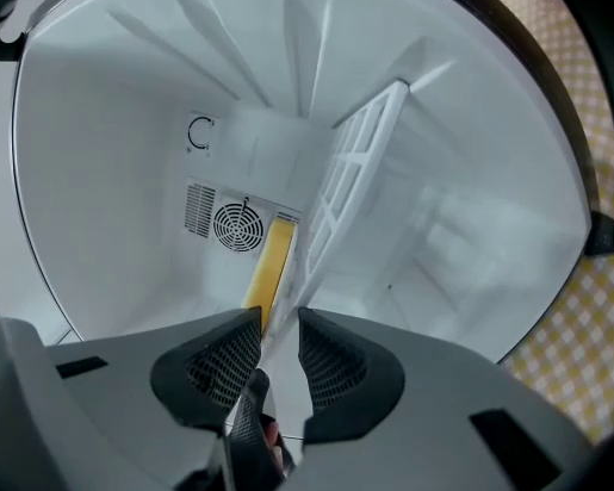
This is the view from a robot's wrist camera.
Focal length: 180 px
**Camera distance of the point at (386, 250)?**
276 millimetres.

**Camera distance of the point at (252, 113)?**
179 millimetres.

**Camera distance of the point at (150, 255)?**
235 millimetres.

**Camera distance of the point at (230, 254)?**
285 millimetres.

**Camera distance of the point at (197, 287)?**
321 millimetres.

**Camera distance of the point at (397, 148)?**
161 millimetres.

